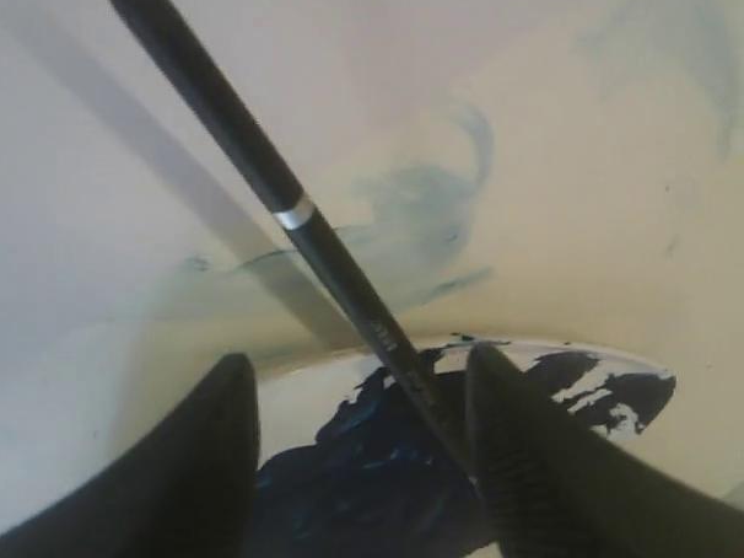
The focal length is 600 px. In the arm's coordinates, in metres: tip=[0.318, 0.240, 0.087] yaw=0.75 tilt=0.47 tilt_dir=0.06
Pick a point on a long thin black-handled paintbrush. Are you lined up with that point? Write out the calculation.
Long thin black-handled paintbrush: at (143, 4)
Where the gripper would land: (259, 203)
Offset right in the image ≈ -0.025 m
Offset up in the image ≈ 0.068 m
Image right, in the arm's axes = (cos(yaw), sin(yaw)) = (cos(0.75), sin(0.75)) = (0.732, 0.682)
Image up, in the arm's axes = (-sin(yaw), cos(yaw)) = (-0.682, 0.732)
Move = offset right · image right + offset up · image up = -0.025 · (0.732, 0.682) + 0.068 · (-0.682, 0.732) = (-0.065, 0.033) m
Target = tip + move = (0.318, 0.240) + (-0.065, 0.033) = (0.253, 0.273) m
Length of the move = √((-0.065)² + 0.033²) = 0.073 m
Lined up (within 0.02 m)? 0.073 ≥ 0.02, so no
